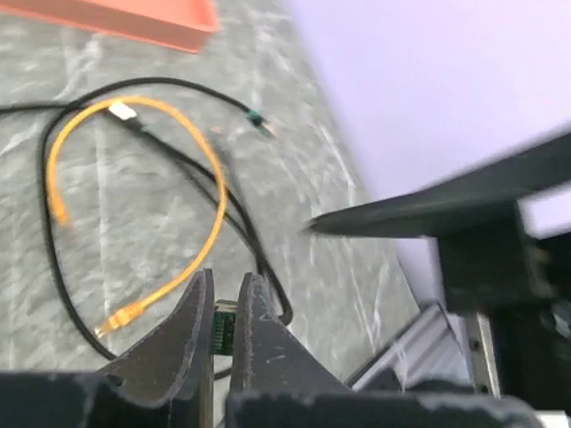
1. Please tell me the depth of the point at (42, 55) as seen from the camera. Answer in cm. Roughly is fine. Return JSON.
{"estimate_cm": 46}
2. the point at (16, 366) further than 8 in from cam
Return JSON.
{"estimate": true}
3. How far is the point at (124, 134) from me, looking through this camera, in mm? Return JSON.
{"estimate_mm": 503}
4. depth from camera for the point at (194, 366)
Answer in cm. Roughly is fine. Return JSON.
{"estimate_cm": 8}
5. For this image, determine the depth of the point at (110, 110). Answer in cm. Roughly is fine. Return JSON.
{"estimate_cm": 50}
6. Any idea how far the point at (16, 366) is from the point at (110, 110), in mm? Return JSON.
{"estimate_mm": 250}
